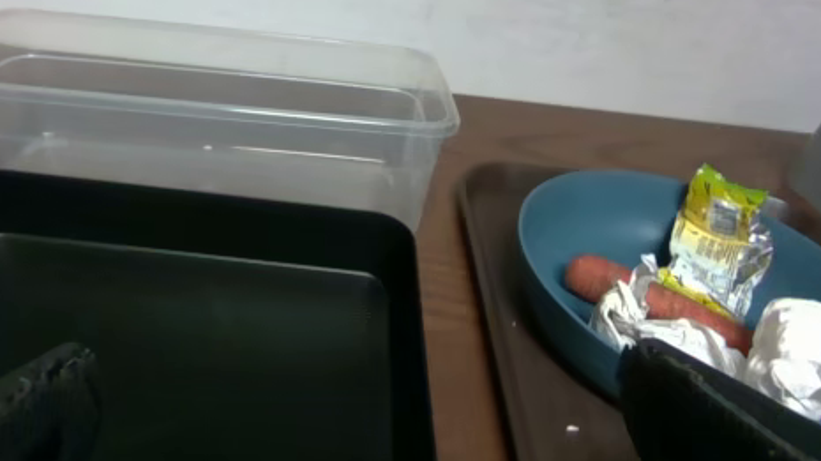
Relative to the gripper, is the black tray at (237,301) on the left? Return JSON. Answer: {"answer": true}
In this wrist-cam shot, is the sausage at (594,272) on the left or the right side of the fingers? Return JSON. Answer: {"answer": "right"}
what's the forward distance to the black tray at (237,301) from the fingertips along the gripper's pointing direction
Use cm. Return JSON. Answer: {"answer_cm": 19}
